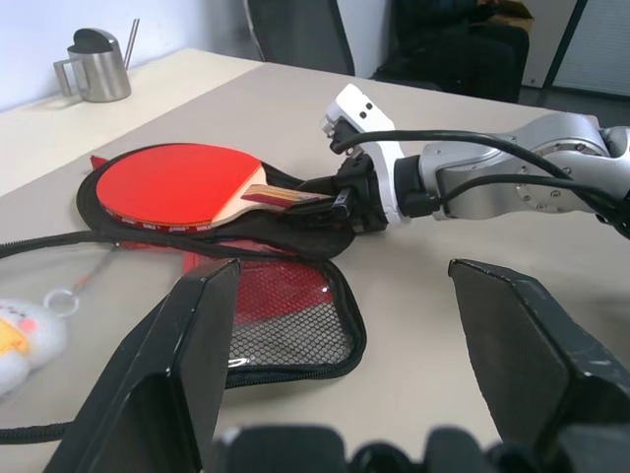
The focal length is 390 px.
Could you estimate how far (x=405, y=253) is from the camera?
0.344 meters

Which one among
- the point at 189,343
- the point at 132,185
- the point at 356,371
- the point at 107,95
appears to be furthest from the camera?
the point at 107,95

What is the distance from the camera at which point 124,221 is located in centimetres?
35.2

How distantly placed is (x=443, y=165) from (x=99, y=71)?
1.860ft

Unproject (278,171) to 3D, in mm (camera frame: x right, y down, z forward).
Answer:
(-37, -78, 438)

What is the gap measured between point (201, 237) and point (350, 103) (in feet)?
0.571

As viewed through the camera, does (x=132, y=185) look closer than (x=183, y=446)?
No

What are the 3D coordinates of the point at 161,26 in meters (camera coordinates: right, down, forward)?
(-0.308, -0.447, 0.783)

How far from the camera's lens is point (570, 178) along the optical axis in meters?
0.250

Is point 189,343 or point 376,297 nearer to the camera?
point 189,343

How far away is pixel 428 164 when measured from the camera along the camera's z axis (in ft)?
0.977

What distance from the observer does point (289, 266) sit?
32.6cm

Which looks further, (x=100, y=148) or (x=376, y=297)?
(x=100, y=148)

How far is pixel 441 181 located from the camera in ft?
0.968

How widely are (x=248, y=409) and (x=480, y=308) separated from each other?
7.16 inches

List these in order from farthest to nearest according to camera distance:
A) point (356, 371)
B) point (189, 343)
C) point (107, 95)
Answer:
point (107, 95), point (356, 371), point (189, 343)

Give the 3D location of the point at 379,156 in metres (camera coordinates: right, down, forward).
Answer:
(0.056, -0.068, 0.309)

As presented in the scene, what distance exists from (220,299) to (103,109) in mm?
667

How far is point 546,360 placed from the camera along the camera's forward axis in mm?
63

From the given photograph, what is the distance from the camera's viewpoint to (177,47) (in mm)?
832

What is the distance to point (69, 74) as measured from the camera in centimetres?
58.8

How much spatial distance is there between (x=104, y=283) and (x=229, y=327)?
0.916ft

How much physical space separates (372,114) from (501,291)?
0.266 metres
